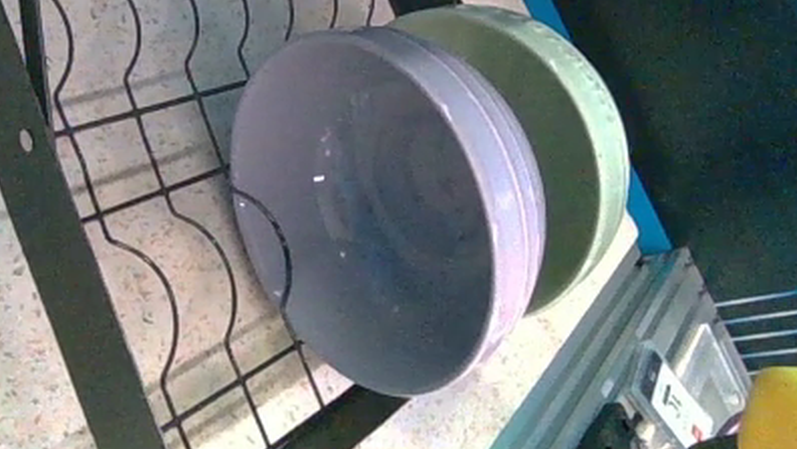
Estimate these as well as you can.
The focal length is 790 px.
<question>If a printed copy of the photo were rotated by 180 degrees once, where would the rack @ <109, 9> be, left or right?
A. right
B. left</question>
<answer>A. right</answer>
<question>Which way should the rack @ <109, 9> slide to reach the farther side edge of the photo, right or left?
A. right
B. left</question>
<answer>A. right</answer>
